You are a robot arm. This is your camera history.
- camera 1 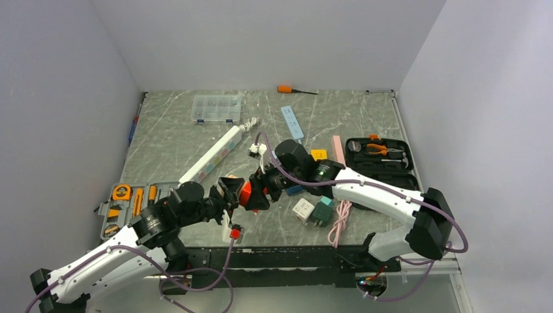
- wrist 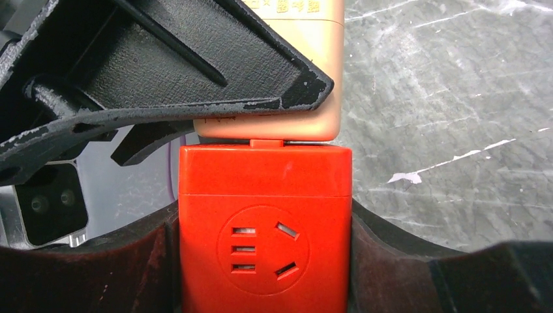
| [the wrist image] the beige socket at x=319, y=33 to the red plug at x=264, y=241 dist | 7 cm |
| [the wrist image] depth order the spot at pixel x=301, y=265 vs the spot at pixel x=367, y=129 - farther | the spot at pixel x=367, y=129 |
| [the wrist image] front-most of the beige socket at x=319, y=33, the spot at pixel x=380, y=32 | the beige socket at x=319, y=33 |
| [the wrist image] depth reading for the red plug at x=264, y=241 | 9 cm |
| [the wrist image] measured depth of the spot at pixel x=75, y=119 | 9 cm |
